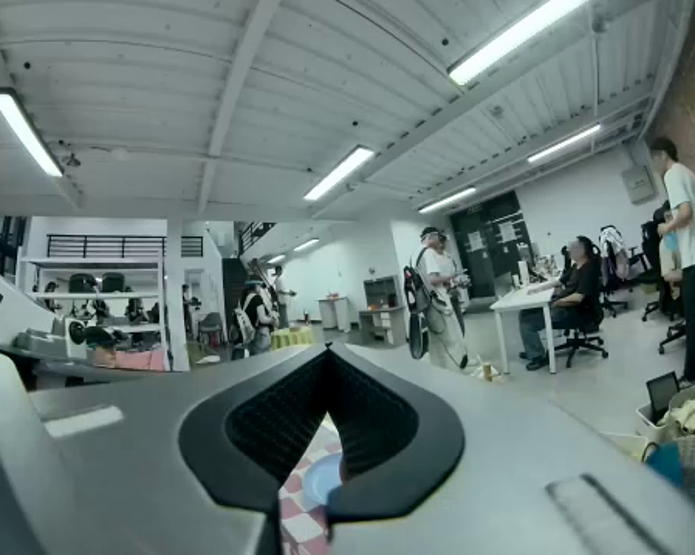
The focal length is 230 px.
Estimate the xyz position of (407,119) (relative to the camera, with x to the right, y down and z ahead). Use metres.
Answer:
(0.686, -1.680, 2.137)

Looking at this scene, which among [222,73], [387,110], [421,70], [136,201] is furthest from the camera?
[136,201]

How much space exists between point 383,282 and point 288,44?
160.07 inches

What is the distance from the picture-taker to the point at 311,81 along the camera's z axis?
4.747 ft

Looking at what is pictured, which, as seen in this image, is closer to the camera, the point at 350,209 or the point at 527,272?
the point at 527,272

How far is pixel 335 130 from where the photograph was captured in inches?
85.17

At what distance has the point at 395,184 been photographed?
3.914 meters

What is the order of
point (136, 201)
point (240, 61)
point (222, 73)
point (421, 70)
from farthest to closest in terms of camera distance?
point (136, 201) → point (421, 70) → point (222, 73) → point (240, 61)

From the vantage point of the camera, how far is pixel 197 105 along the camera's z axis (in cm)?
139.9

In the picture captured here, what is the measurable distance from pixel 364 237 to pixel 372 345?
2214mm

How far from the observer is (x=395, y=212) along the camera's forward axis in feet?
14.984

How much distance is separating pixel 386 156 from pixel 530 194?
3602 mm

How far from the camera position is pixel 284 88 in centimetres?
147.1

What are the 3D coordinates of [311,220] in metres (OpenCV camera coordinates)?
(-0.685, -1.092, 4.351)

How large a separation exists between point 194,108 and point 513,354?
14.058ft

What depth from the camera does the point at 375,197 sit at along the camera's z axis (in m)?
4.342

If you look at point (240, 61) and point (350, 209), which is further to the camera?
point (350, 209)

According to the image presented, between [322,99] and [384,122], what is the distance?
2.603 feet

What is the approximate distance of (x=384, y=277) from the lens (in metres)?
4.570

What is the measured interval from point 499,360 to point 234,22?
4.006m

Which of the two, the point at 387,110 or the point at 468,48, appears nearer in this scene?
the point at 468,48

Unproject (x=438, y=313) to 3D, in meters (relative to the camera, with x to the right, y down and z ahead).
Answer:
(0.814, 0.333, 2.069)

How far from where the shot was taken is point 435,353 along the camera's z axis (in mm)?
2215
